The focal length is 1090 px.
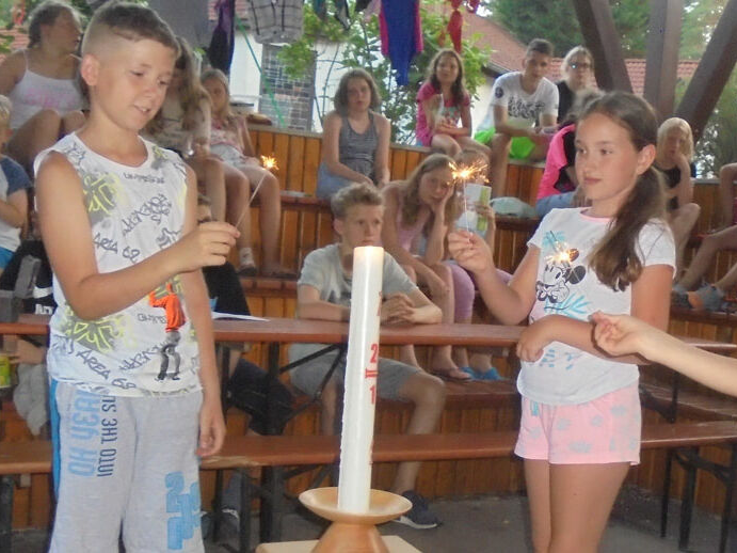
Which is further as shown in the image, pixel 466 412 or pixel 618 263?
pixel 466 412

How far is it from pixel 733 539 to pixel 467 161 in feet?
7.40

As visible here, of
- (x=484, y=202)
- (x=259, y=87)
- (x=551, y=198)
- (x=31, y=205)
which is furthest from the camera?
(x=259, y=87)

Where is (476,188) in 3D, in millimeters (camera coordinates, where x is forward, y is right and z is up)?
(3141, 313, 256)

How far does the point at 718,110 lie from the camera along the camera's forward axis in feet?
31.3

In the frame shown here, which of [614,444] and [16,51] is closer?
[614,444]

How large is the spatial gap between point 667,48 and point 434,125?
180 cm

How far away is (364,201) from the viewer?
15.6 feet

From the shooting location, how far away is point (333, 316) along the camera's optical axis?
4.66 metres

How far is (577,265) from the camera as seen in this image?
8.14 ft

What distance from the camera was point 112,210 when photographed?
209cm

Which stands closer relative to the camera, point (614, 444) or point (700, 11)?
point (614, 444)

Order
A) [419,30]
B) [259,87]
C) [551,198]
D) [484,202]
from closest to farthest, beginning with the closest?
[484,202], [551,198], [419,30], [259,87]

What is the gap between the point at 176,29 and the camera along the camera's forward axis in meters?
6.80

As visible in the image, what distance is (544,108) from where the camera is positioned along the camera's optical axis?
791 centimetres

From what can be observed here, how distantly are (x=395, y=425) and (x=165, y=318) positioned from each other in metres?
3.19

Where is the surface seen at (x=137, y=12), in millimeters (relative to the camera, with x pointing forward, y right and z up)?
(2126, -442, 507)

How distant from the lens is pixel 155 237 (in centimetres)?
213

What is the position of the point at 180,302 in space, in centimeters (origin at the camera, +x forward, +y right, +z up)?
(220, -37, -5)

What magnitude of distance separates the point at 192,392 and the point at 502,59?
79.1 ft

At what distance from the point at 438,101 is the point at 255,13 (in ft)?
4.50

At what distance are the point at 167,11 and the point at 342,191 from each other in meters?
2.54

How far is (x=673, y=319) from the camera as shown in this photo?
6187 mm
